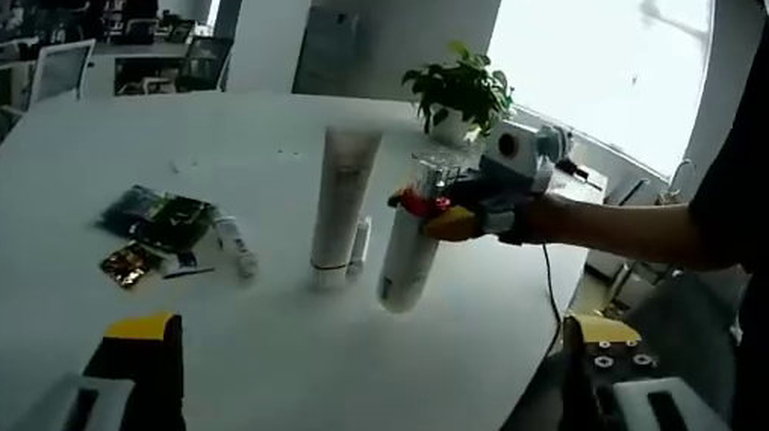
Find the true width of the white tube located at 410,251. Measure in cm. Tell me briefly.
roughly 4.3 centimetres
How distant is the white tube located at 410,251 from the potted plant located at 465,97? Measure in cm. Tell me briefly.
That's roughly 85.3 centimetres.
